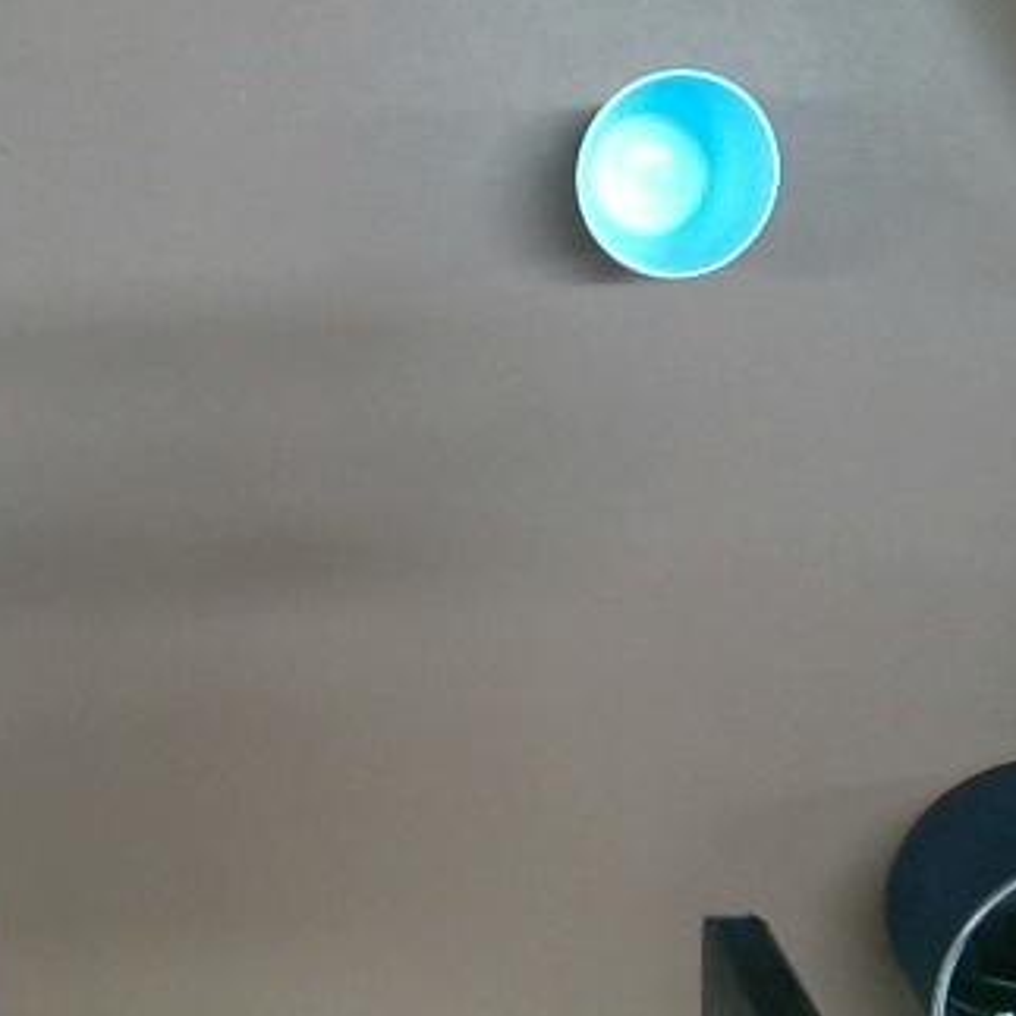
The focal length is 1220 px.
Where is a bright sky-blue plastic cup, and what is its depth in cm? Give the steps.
Location: (677, 165)
Edges: (677, 70), (677, 278)
Size in pixels = 278 − 70 = 208 px
Physical size ≈ 8.2 cm
Distance from the camera = focal length × physical size ÷ size in pixels = 1220 × 8.2 ÷ 208 = 48.1 cm
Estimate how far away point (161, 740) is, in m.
0.618
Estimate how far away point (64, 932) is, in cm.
65.0
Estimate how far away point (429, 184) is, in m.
0.544
